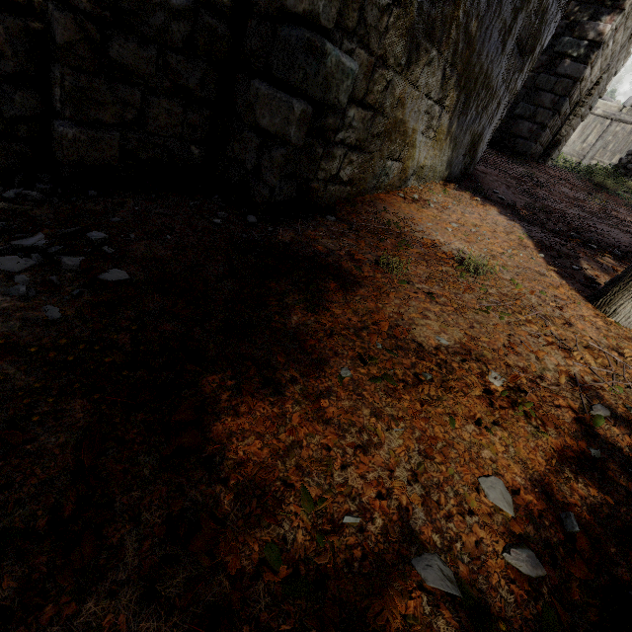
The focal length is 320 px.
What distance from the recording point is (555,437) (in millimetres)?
1749

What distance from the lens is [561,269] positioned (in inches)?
159

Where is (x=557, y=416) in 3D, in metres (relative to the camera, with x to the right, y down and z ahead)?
(1.43, 0.59, 1.87)

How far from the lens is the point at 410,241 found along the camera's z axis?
3.67m

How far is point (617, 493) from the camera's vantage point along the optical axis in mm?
1572

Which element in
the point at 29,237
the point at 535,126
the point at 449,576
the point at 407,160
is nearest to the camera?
the point at 449,576

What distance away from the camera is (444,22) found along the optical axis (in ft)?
11.6

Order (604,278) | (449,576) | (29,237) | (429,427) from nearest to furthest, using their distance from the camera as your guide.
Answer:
1. (449,576)
2. (429,427)
3. (29,237)
4. (604,278)

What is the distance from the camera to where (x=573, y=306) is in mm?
3023

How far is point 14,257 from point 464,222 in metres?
4.88

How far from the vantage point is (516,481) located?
4.90ft

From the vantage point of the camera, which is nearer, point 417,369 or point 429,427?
point 429,427

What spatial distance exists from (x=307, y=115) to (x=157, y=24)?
4.44ft

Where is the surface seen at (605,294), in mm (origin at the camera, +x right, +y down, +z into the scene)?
(2847, -209, 3104)

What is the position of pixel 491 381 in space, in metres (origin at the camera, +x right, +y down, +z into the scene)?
(1.09, 0.41, 1.97)

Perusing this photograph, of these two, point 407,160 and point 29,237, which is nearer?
point 29,237

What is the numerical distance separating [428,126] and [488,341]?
3.80 m

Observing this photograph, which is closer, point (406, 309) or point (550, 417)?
point (550, 417)

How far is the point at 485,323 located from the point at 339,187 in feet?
8.14

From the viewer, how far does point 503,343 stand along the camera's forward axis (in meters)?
2.28

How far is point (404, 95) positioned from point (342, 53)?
1380mm

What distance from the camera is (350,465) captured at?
1.35 meters

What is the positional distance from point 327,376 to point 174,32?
10.2 feet
